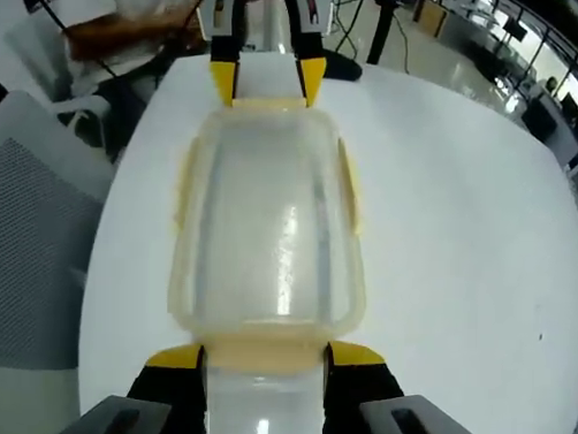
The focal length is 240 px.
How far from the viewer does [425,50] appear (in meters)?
2.28

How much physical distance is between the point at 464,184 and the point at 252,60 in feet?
1.22

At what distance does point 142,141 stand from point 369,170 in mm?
267

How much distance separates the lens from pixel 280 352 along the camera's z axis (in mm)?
105

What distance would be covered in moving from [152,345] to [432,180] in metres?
0.34

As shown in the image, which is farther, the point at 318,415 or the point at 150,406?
the point at 318,415

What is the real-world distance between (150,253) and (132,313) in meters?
0.06

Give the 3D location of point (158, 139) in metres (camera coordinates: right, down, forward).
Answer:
(-0.153, -0.094, 0.251)

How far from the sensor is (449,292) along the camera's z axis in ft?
0.66

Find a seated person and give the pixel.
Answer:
(127, 8)

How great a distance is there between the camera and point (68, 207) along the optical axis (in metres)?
0.18

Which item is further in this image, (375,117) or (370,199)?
(375,117)

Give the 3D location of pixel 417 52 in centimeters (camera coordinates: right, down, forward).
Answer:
(161.2, -198.9, 216.6)

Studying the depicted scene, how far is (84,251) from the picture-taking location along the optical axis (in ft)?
0.63

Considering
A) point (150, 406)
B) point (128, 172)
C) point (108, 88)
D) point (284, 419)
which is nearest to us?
point (150, 406)

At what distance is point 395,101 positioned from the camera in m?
0.33

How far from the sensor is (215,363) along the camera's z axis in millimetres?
103

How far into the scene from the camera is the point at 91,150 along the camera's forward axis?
20.5cm
